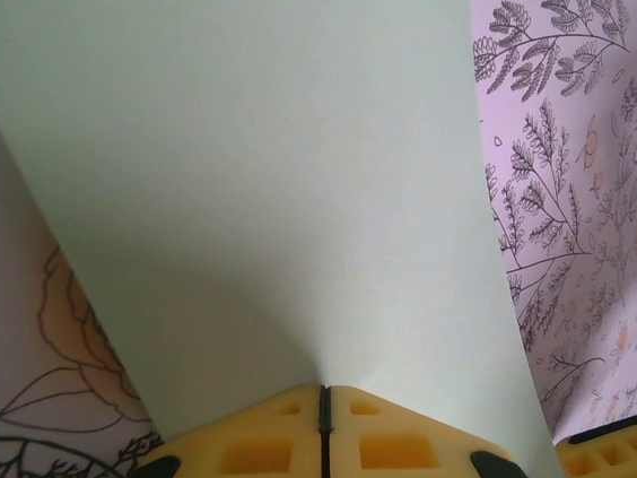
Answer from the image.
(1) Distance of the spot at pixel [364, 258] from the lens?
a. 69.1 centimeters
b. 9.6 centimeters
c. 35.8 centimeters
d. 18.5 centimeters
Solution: b
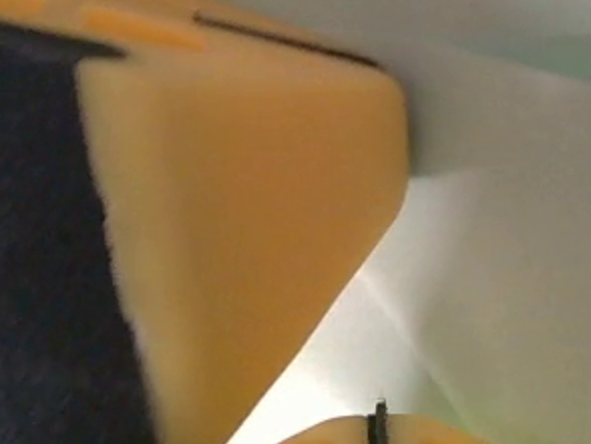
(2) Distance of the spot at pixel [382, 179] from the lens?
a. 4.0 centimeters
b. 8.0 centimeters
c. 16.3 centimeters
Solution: b
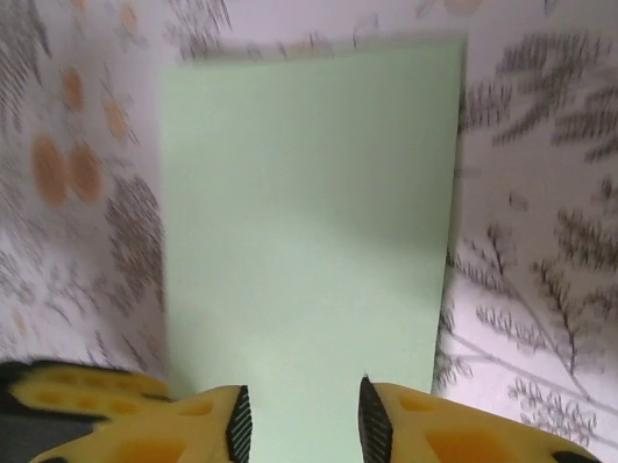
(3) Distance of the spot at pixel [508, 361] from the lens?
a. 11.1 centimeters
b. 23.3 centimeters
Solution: a
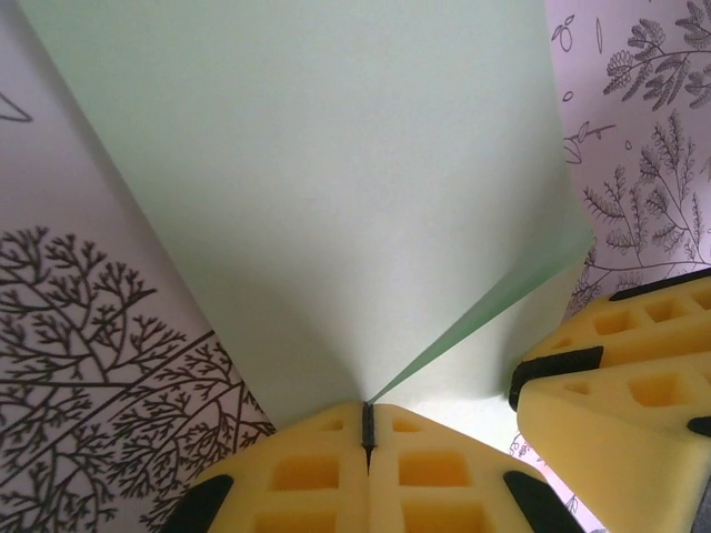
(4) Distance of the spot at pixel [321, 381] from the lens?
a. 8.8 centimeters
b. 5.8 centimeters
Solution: a
